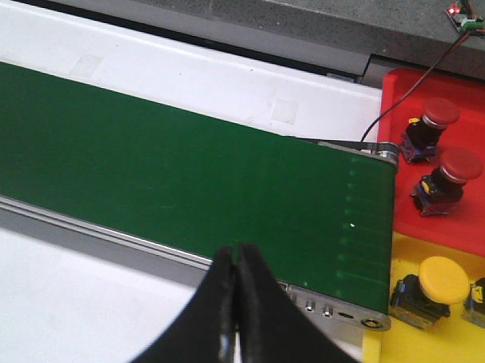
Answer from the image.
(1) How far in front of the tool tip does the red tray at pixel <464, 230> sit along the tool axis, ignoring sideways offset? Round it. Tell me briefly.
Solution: The red tray: 11 inches.
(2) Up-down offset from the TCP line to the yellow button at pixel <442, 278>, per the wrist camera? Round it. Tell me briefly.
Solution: About 5 inches down.
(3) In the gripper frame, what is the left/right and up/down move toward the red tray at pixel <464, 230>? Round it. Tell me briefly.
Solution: It's 9 inches right and 5 inches down.
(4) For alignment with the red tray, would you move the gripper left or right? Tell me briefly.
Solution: Right.
